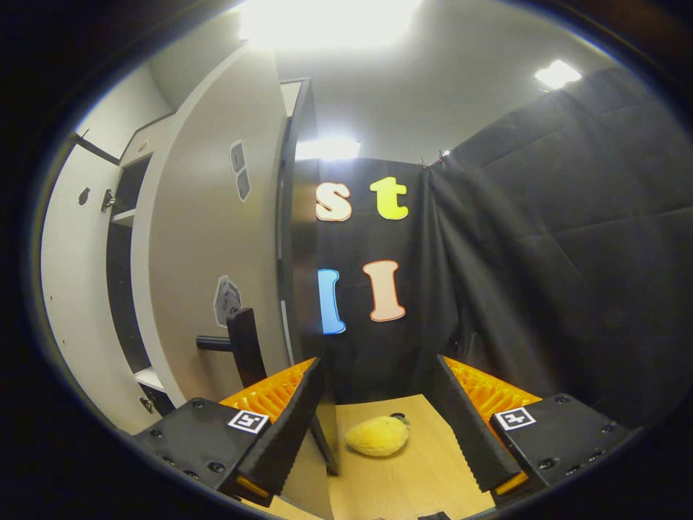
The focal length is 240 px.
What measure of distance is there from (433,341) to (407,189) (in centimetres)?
91.1

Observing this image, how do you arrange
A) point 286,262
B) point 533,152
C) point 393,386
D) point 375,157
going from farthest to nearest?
point 375,157 → point 393,386 → point 533,152 → point 286,262

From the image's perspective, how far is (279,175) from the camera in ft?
1.02

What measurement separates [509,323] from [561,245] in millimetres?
372

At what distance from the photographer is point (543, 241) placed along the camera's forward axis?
20.96 inches

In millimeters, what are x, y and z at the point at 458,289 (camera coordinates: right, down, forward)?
(510, 153, 963)

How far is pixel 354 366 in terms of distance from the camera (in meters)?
0.92

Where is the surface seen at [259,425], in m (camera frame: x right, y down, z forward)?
(-0.037, 0.070, 0.062)

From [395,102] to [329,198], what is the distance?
1059 millimetres

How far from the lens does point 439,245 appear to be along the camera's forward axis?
1078mm

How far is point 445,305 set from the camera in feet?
3.22

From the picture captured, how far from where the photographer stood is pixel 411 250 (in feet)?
3.61

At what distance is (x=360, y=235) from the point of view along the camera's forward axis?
1.04m

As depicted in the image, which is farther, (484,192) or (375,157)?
(375,157)

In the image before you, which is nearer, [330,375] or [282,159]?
[282,159]

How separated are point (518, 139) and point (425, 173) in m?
0.67

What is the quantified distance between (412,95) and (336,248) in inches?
56.39

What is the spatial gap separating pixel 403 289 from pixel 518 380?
2.274ft

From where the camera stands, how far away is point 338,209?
103.8cm

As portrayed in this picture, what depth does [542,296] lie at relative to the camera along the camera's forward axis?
1.725 ft

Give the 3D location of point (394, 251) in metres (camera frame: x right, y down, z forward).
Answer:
(0.227, -0.045, 1.073)

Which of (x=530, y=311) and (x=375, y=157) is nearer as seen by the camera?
(x=530, y=311)

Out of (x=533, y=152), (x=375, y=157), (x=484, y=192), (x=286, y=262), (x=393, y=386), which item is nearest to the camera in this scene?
(x=286, y=262)
